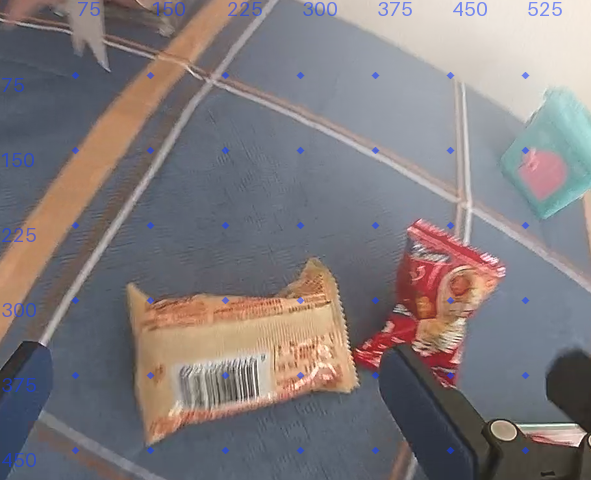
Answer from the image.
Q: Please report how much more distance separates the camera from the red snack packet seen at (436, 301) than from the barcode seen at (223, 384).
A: ~1.5 inches.
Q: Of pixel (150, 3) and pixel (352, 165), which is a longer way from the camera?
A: Pixel (352, 165).
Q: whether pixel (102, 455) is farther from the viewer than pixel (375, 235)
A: No.
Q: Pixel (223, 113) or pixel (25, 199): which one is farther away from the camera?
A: Pixel (223, 113).
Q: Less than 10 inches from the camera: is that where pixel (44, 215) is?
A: Yes.
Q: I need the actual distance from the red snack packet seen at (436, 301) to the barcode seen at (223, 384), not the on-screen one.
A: ~4.2 inches.
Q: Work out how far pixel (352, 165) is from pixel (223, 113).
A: ~3.5 inches.
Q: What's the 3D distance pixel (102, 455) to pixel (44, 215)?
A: ~4.9 inches.
